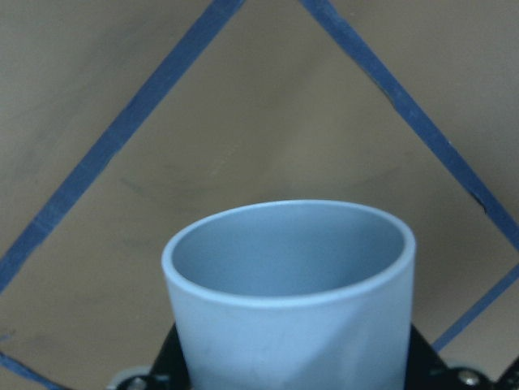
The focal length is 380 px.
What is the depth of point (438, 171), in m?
0.21
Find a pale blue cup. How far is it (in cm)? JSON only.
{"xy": [276, 284], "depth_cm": 16.2}
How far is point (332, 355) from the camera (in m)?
0.10
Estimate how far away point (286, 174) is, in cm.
19.3
